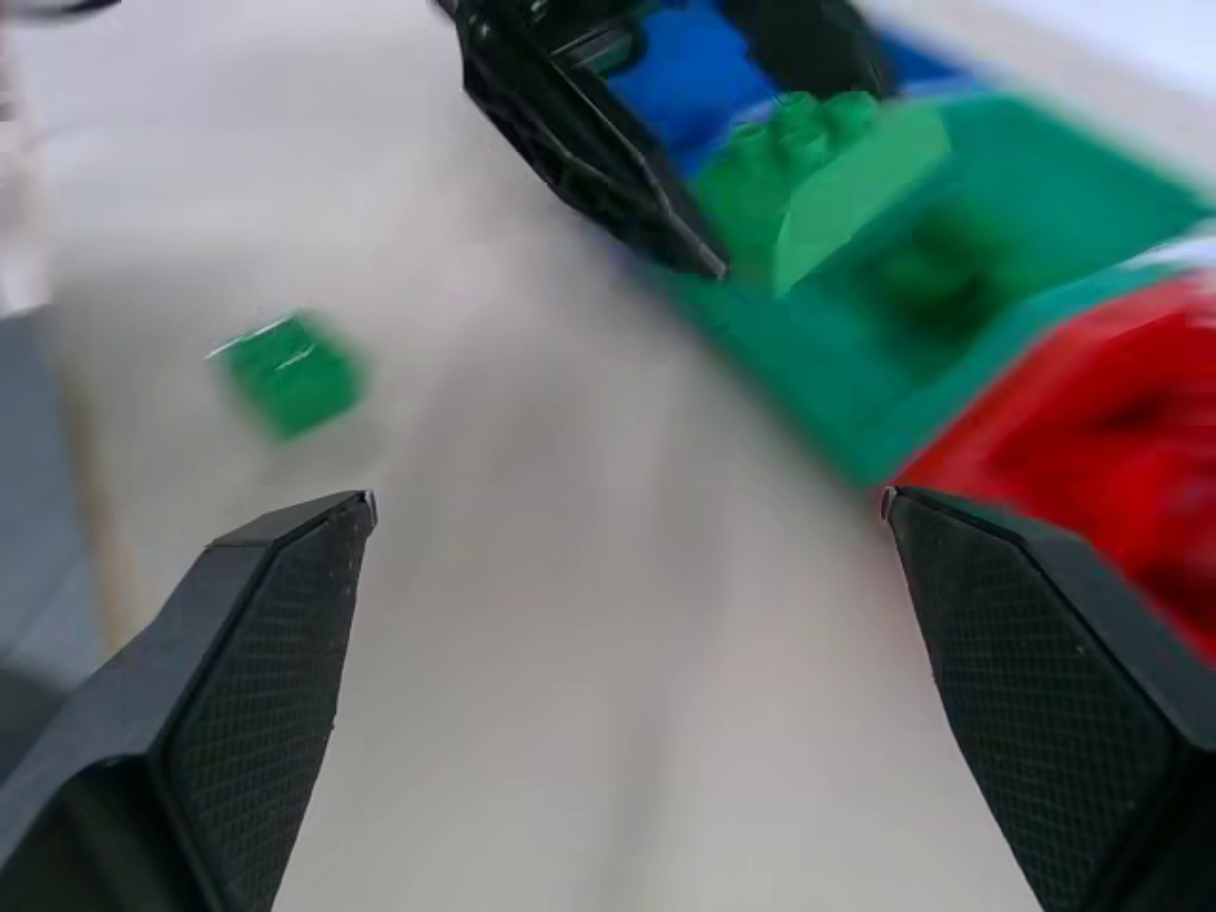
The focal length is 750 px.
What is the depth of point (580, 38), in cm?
18.1
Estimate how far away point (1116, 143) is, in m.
0.28
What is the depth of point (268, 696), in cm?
6.8
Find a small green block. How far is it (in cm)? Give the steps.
Location: (289, 369)
Edge pixels: (244, 398), (342, 349)
Apparent span = sqrt((342 - 244)^2 + (398 - 349)^2) = 110 px
Physical span ≈ 3.2 cm
Distance = focal length * physical span / apparent span = 750 * 3.2 / 110 = 21.8 cm
